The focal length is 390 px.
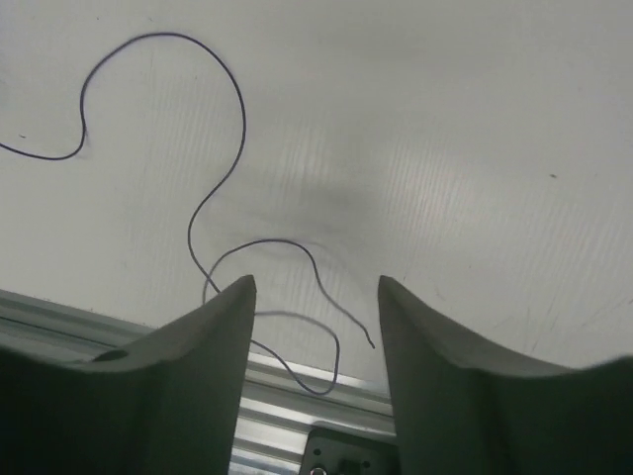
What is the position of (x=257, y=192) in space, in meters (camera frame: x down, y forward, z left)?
(-0.033, 0.289, 0.048)

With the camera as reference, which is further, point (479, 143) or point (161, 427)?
point (479, 143)

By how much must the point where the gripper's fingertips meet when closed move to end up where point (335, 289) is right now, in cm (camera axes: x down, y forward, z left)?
(2.3, 15.0, -1.2)

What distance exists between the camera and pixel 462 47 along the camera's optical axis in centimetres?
26.6

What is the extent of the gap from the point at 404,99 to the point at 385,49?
0.118ft

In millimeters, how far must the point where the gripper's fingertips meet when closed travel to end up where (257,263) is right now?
156

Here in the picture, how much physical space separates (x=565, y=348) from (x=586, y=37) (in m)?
0.23

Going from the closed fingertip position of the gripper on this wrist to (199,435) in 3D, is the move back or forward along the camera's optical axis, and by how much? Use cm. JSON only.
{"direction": "back", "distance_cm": 6.8}

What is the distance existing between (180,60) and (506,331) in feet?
1.04

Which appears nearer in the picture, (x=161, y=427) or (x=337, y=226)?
(x=161, y=427)

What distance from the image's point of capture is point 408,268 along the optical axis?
0.965 ft

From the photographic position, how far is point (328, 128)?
0.28m

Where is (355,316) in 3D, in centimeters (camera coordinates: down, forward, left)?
(6.2, 30.2, -2.6)

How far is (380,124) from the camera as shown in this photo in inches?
10.90

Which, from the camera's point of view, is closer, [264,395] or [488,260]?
[488,260]

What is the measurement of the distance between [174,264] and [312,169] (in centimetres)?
13.1

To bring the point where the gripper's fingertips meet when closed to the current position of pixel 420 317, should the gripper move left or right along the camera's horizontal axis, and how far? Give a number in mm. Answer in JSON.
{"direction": "right", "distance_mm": 27}

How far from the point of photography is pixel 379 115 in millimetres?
276

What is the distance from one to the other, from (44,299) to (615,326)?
0.46m

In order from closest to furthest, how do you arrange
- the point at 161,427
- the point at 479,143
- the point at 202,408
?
the point at 161,427 < the point at 202,408 < the point at 479,143

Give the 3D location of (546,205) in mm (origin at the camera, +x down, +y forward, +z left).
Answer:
(-23, 282, -164)

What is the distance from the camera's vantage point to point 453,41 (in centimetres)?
26.6

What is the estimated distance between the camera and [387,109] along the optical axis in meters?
0.28

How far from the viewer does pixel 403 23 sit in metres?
0.27

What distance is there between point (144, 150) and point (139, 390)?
0.886 ft

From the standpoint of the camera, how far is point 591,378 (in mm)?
39

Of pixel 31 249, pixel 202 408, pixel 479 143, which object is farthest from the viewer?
pixel 31 249
